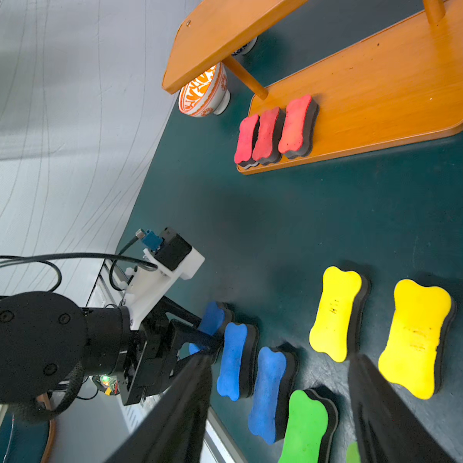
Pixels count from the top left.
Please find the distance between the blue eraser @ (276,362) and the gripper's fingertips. Distance is 16.6 centimeters.
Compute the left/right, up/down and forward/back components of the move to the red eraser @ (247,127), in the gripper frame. In the end effector's own frame, reaching the red eraser @ (247,127) takes a move of 3.8 centimeters left, 4.1 centimeters up and 32.9 centimeters forward.
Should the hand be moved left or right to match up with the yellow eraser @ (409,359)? I'm going with right.
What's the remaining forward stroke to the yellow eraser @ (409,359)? It's 6.4 centimeters.
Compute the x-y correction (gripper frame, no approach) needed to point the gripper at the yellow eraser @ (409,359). Go 9.4 centimeters right and 7.2 centimeters down.
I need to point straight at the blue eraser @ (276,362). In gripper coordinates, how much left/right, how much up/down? It's 0.1 centimeters right and 12.9 centimeters down in the gripper's frame.
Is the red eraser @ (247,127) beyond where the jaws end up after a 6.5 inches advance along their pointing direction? yes
